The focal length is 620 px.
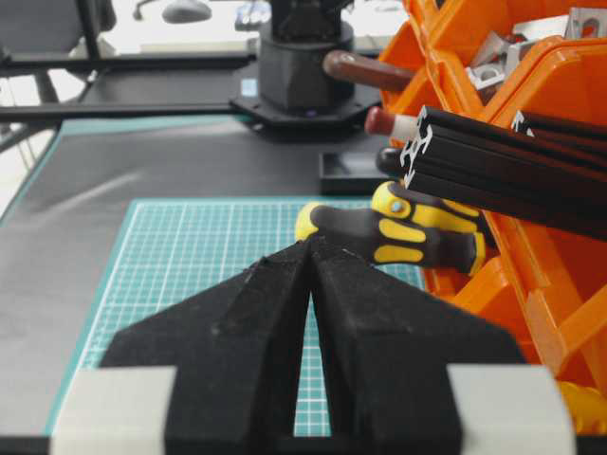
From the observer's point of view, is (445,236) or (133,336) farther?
(445,236)

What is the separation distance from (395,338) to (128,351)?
3.5 cm

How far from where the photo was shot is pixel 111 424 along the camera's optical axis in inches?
2.56

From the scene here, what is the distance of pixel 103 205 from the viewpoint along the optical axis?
1.862 ft

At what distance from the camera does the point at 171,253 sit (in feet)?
1.665

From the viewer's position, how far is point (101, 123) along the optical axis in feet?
2.254

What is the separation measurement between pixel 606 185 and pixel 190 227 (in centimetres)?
39.7

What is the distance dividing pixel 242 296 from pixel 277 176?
1.618 ft

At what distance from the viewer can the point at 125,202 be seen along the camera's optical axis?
57.0cm

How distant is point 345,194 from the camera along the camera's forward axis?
564 millimetres

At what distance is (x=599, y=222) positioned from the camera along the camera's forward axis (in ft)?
0.623

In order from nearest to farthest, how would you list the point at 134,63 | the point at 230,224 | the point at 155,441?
the point at 155,441
the point at 230,224
the point at 134,63

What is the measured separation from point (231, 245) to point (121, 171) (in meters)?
0.172

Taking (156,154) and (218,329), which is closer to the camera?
(218,329)

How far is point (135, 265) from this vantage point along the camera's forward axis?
49.8 centimetres

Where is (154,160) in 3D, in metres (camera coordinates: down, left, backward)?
(-0.077, 0.148, -0.624)

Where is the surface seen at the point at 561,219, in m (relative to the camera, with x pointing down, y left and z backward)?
(-0.005, -0.081, -0.190)

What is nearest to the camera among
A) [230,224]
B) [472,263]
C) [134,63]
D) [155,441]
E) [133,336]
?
[155,441]

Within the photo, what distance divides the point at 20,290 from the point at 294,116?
31.5 cm

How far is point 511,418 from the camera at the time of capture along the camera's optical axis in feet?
0.212

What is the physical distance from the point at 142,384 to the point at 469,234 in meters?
0.260

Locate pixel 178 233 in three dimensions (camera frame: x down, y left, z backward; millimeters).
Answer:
(-3, 104, -528)

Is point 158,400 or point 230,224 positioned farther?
point 230,224
